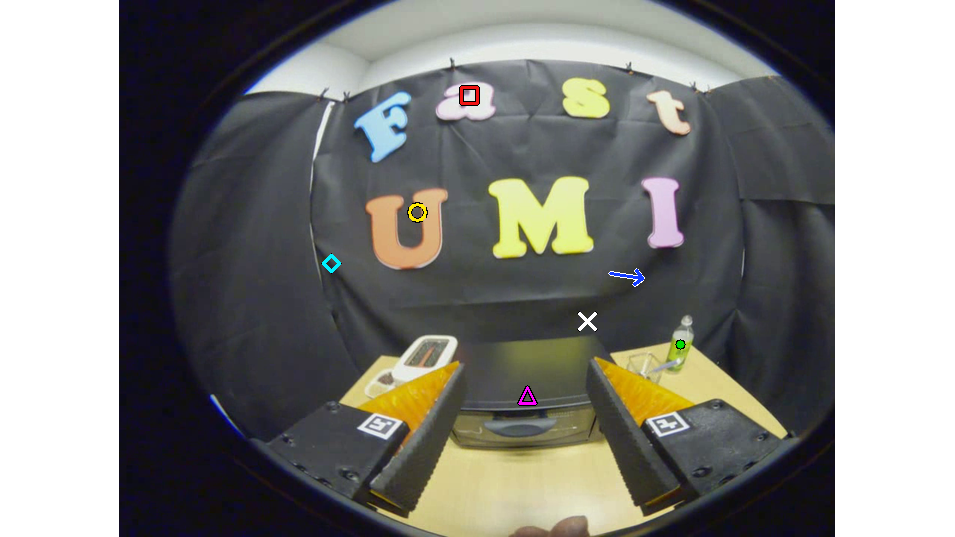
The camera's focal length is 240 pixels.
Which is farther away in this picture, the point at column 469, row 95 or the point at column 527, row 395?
The point at column 469, row 95
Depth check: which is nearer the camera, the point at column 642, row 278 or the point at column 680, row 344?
The point at column 680, row 344
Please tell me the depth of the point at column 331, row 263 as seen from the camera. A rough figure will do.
Roughly 879 millimetres
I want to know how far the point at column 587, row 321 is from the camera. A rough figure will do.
Roughly 777 millimetres
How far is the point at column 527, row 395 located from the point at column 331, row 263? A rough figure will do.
Roughly 927 millimetres
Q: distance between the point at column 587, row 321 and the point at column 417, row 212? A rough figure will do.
Roughly 762 millimetres
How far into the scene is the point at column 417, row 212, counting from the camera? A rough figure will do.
Roughly 840 millimetres
